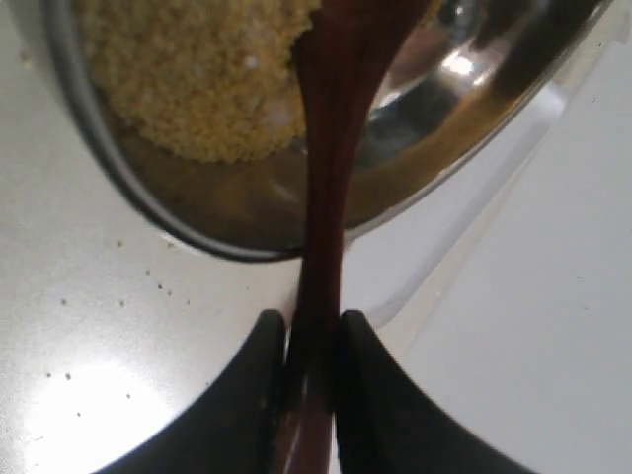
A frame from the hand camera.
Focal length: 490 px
1. Depth estimate for the spot at (x=291, y=145), please.
Seen from the camera, the spot at (x=291, y=145) lies at a depth of 12.4 centimeters.
2. Is the spot at (x=207, y=182) further back in the scene than the spot at (x=218, y=44)? Yes or no?
yes
3. How far is the spot at (x=218, y=44) from the spot at (x=407, y=355)?
The vector from the spot at (x=218, y=44) to the spot at (x=407, y=355) has a length of 73.7 centimeters.
